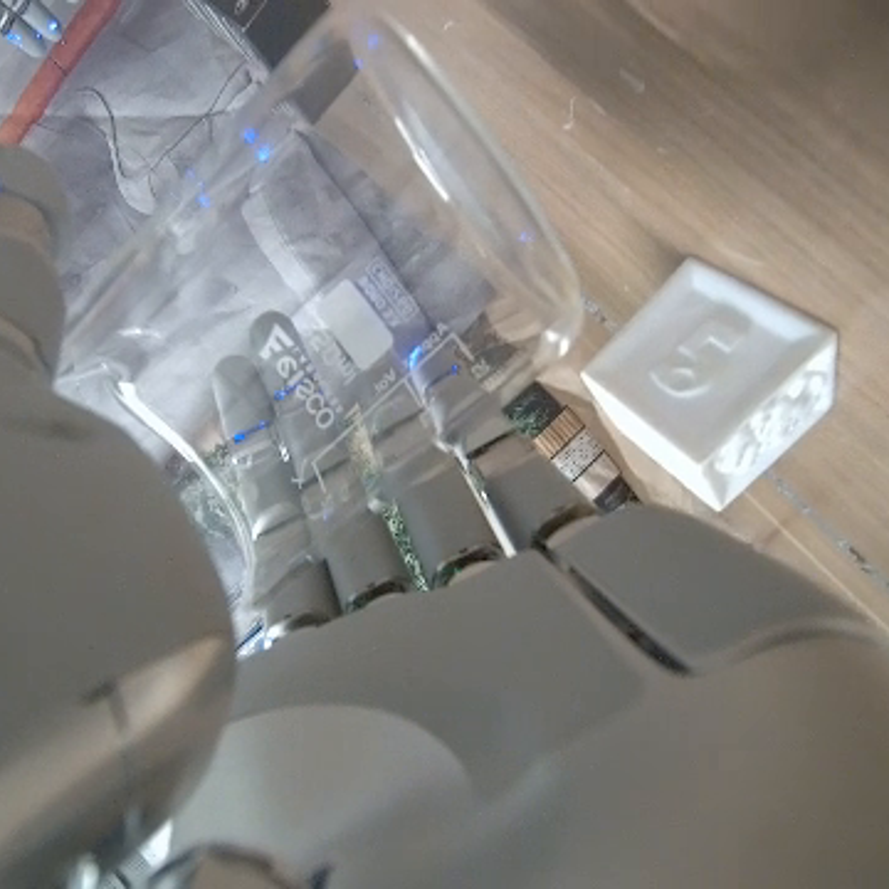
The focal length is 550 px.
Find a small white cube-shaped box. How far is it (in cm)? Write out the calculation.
Position in the image: (709, 379)
Edge pixels: (647, 305), (791, 443)
Apparent size = √((791 − 647)² + (443 − 305)²) = 199 px
Real size ≈ 6.8 cm
Depth = focal length × real size / apparent size = 550 × 6.8 / 199 = 18.8 cm
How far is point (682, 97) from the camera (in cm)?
13.8
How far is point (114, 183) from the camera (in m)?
0.70
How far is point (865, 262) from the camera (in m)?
0.13
